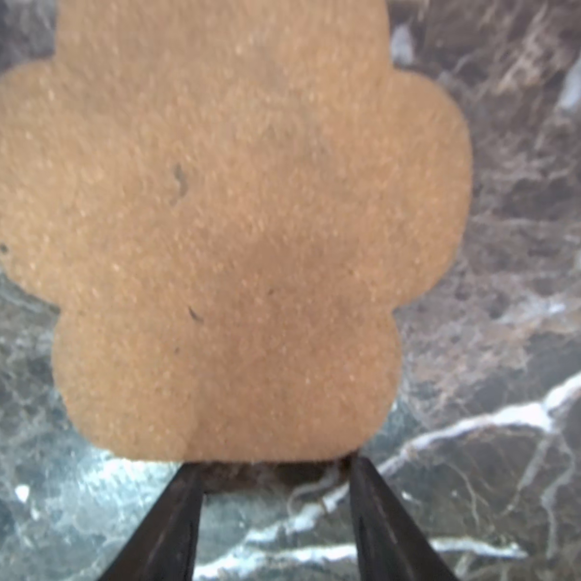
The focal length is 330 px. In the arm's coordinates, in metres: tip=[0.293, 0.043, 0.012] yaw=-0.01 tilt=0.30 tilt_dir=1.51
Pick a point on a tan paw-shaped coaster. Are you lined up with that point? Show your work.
Tan paw-shaped coaster: at (221, 180)
Where the gripper would land: (270, 468)
Gap right in the image ≈ -0.012 m
Gap up in the image ≈ 0.077 m
Image right, in the arm's axes = (cos(yaw), sin(yaw)) = (cos(-0.01), sin(-0.01)) = (1.000, -0.010)
Image up, in the arm's axes = (-sin(yaw), cos(yaw)) = (0.010, 1.000)
Move = gap right * image right + gap up * image up = -0.012 * (1.000, -0.010) + 0.077 * (0.010, 1.000) = (-0.011, 0.077) m
Target = tip + move = (0.293, 0.043) + (-0.011, 0.077) = (0.282, 0.120) m
Length of the move = sqrt((-0.011)^2 + 0.077^2) = 0.078 m
Lined up (within 0.02 m)? 0.078 >= 0.02, so no
